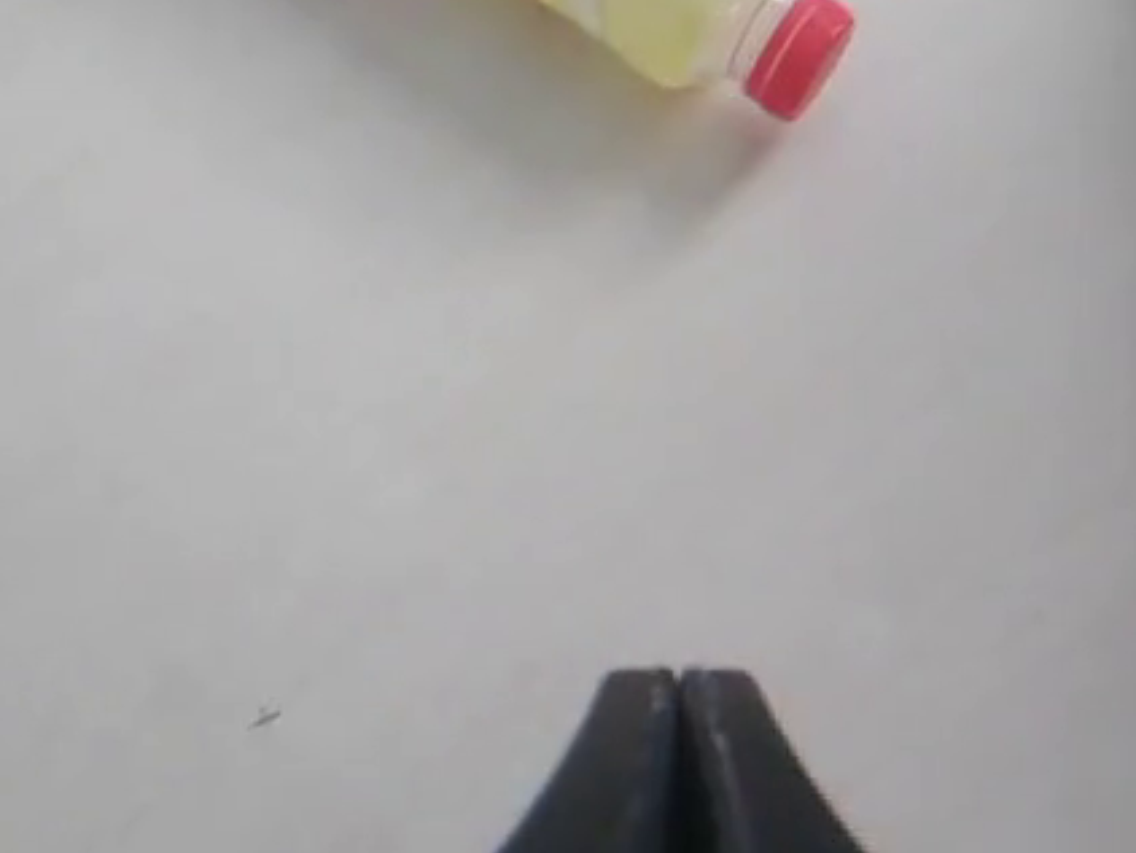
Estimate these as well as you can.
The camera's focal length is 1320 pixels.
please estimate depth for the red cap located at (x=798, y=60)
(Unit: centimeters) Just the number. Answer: 40.6
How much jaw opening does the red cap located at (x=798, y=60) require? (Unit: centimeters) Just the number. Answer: 2.1
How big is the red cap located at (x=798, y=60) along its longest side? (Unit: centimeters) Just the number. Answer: 3.8
